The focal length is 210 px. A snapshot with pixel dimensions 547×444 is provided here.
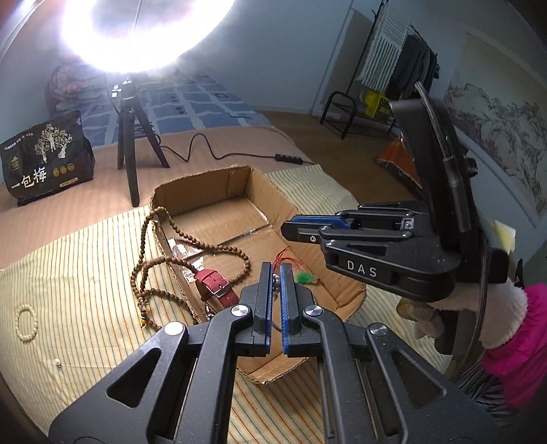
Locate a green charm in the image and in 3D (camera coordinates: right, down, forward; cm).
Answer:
(304, 277), at (4.0, 8.3, 27.0)

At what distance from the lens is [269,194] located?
0.32 meters

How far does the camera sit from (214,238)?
0.934 ft

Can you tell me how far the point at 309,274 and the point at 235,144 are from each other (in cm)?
37.0

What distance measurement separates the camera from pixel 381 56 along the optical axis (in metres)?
1.31

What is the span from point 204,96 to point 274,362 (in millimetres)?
996

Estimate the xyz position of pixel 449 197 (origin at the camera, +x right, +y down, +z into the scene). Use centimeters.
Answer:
(8.1, -0.9, 7.3)

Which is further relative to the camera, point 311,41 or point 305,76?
point 305,76

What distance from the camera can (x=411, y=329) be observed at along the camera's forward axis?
25.3 centimetres

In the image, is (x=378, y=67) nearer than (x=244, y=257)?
No

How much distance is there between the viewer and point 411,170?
4.331ft

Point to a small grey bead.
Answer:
(276, 282)

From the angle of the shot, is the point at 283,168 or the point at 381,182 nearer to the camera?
the point at 283,168

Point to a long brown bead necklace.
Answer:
(142,241)

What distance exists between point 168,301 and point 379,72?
86.29 inches

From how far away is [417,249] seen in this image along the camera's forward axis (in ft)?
0.29

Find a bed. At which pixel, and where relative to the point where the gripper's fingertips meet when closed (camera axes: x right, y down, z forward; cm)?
(239, 147), offset (-8.5, -20.3, 36.6)

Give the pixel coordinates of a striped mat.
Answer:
[85, 273]

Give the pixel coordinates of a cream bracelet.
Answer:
(26, 323)

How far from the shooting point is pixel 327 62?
1599 mm

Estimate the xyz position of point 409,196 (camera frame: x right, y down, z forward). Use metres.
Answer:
(1.001, -0.139, 1.330)

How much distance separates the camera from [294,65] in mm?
1524

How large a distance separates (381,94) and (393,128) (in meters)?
1.24
